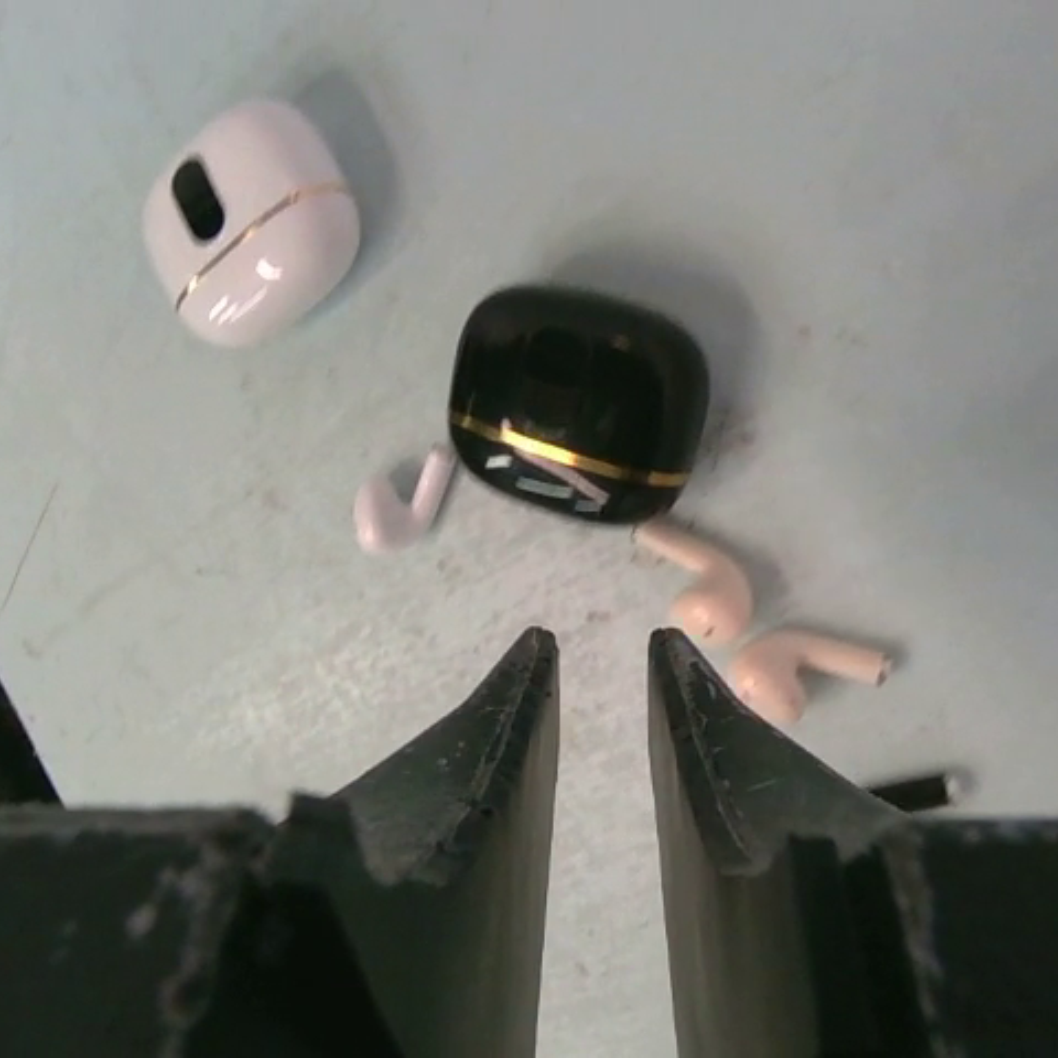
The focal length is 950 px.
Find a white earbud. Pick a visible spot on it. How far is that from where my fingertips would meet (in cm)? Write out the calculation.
Where the fingertips would meet: pixel (598, 645), depth ≈ 14.9 cm
White earbud: pixel (391, 519), depth ≈ 22.1 cm
Forward = object depth - fingertip depth = 22.1 - 14.9 = 7.2 cm
Right of the fingertips ≈ -4.8 cm
Down from the fingertips ≈ -2.0 cm
Distance = √(forward² + right² + down²) = √(7.2² + (-4.8)² + (-2.0)²) = 8.9 cm
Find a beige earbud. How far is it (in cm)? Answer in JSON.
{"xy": [785, 651], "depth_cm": 19.0}
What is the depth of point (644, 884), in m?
0.22
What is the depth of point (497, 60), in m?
0.20
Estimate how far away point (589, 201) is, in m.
0.20
